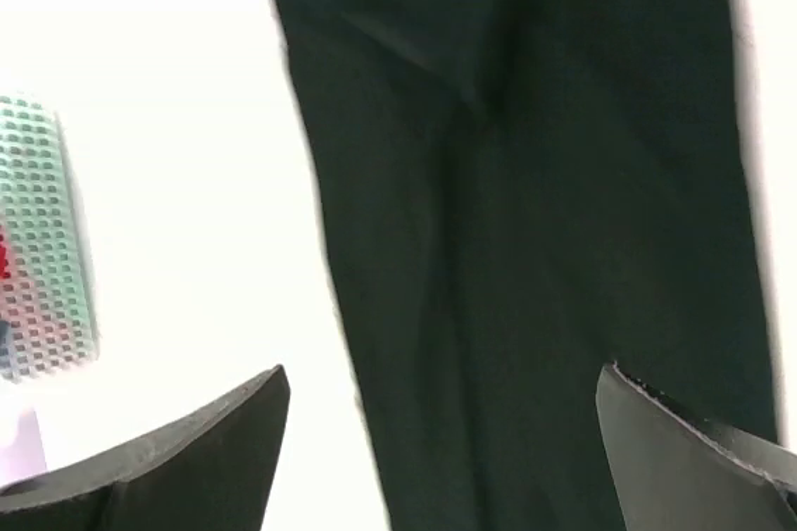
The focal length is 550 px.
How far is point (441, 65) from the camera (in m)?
0.310
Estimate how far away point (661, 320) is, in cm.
28.0
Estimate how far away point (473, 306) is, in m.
0.331
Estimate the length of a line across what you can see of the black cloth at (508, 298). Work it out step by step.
Physical size ≈ 25.0 cm
Endpoints: (342, 317), (757, 270)
Size in pixels = √((757 - 342)² + (317 - 270)²) = 418 px
